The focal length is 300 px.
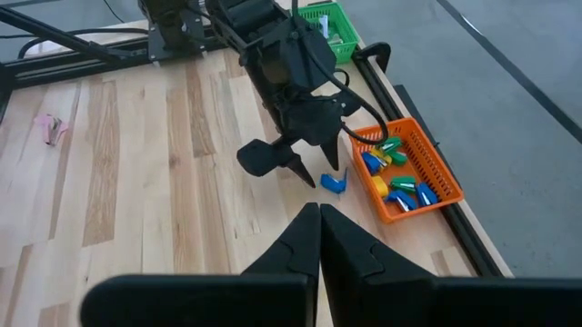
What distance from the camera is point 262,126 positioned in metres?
0.551

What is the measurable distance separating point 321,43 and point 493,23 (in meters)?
2.434

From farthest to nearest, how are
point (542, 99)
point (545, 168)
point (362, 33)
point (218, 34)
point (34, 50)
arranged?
point (362, 33) → point (542, 99) → point (545, 168) → point (34, 50) → point (218, 34)

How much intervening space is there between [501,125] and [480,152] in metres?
0.242

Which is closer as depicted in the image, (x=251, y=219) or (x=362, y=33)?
(x=251, y=219)

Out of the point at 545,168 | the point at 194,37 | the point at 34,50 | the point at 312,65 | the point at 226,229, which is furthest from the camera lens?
the point at 545,168

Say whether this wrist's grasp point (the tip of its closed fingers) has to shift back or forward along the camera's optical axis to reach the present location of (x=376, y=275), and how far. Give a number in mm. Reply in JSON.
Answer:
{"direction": "back", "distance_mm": 51}

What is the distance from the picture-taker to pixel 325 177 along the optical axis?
1.556 ft

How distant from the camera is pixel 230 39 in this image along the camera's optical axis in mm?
353

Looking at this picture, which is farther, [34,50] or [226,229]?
[34,50]

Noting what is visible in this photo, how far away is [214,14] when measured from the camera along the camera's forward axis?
0.351 m

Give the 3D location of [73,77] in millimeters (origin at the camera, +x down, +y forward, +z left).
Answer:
(-192, 642, 479)

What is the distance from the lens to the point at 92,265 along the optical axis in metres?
0.423

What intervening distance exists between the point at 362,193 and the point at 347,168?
5.1cm

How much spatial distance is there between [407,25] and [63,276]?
2363mm

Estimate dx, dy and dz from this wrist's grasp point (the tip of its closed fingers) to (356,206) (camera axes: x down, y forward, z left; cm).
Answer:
(4.6, 34.9, -9.1)

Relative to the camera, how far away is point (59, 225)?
1.501ft

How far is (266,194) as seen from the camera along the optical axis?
474mm

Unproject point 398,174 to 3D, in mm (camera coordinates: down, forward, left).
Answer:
(16, 479, -174)

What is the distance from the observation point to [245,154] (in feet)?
1.320

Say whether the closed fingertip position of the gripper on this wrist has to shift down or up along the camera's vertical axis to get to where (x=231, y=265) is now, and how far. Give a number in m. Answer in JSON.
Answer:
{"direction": "down", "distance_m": 0.124}

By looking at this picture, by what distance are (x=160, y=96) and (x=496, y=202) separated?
1.477 metres

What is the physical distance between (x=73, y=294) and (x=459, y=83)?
203.3cm

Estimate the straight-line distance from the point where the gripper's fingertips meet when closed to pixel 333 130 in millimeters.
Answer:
272

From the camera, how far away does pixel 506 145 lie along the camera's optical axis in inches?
60.27

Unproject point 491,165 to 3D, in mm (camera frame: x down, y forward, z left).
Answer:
(5, 1470, -1004)
